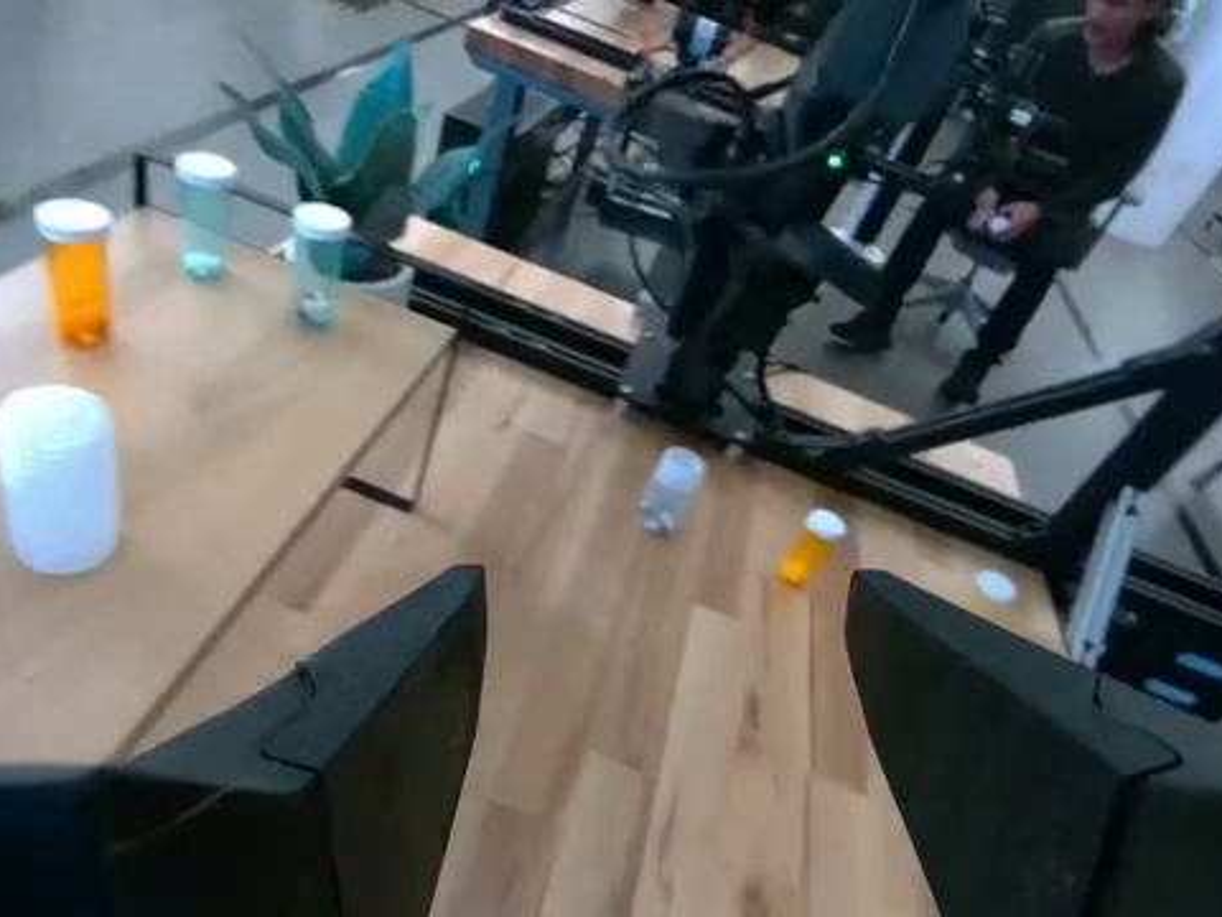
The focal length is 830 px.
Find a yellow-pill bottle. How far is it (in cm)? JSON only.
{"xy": [75, 220], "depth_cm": 34.7}
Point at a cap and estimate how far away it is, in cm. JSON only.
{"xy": [324, 225], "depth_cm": 40.7}
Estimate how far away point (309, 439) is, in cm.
37.8
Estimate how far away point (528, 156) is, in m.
2.08
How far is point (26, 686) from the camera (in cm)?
25.7
